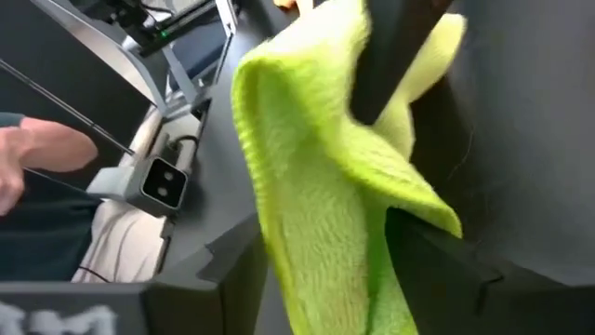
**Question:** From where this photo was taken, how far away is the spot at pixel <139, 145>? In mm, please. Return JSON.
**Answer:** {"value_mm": 2276}

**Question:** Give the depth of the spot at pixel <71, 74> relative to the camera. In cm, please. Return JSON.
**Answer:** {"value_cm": 200.9}

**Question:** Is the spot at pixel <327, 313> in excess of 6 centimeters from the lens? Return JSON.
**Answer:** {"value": true}

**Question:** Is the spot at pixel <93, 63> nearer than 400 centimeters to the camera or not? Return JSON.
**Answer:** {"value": true}

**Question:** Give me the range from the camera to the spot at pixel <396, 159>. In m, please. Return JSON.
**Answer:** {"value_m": 0.089}

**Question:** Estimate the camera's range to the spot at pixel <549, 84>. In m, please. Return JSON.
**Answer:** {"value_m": 0.188}

